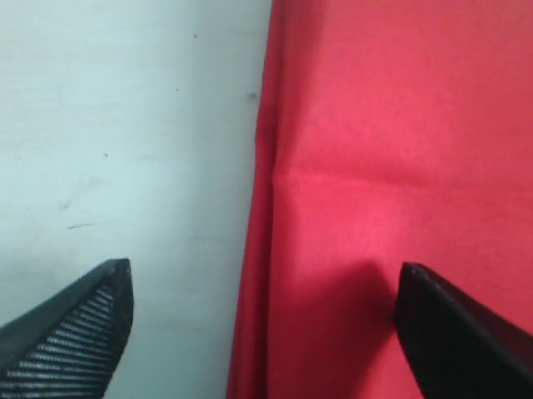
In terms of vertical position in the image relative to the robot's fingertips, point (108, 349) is further down.
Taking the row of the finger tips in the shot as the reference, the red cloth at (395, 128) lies above it.
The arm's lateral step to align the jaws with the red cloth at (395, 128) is 4.1 cm right.
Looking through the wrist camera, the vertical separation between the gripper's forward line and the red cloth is 4.1 cm up.
